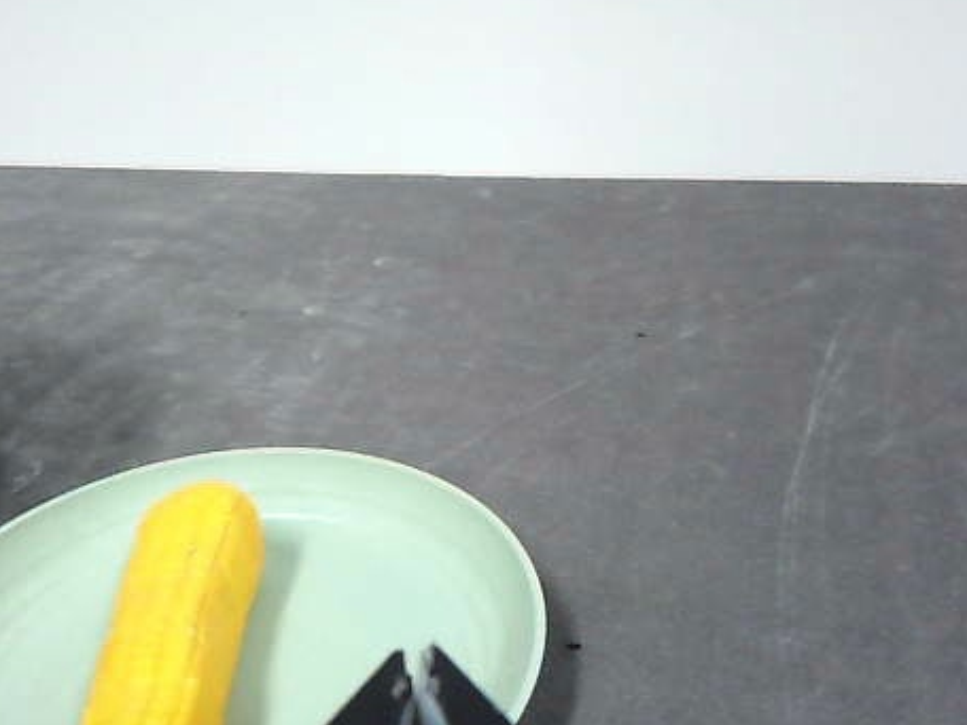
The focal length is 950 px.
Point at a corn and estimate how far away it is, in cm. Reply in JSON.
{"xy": [153, 719], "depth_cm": 24.4}
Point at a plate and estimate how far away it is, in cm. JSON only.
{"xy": [384, 560], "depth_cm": 34.1}
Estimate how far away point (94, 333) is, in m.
0.543
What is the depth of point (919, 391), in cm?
43.6
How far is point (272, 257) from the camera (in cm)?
63.2
